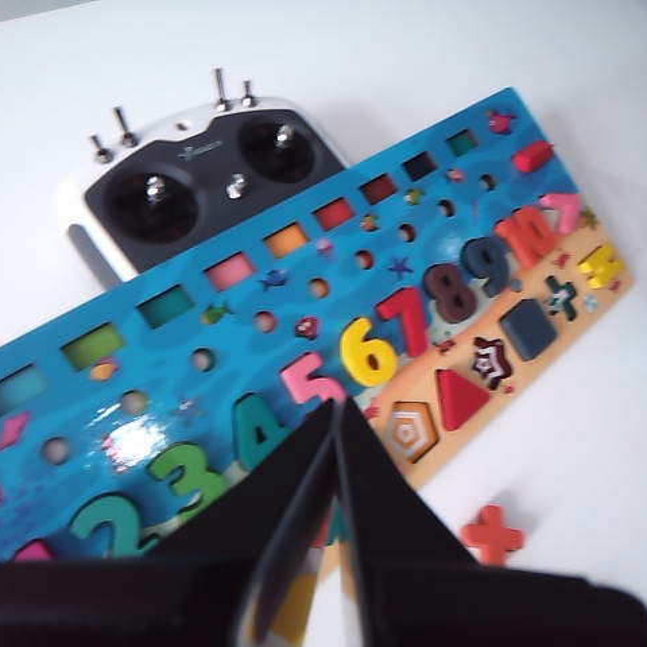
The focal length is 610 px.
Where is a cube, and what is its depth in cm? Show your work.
Pixel: (529, 328)
Edges: (513, 307), (544, 351)
Size in the image = √((544 − 513)² + (351 − 307)²) = 54 px
Physical size ≈ 3.4 cm
Depth = focal length × physical size / size in the image = 610 × 3.4 / 54 = 38.4 cm
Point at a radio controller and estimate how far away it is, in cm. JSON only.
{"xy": [192, 182], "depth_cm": 33.4}
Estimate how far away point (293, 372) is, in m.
0.302
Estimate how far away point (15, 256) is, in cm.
35.2
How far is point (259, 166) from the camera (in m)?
0.358
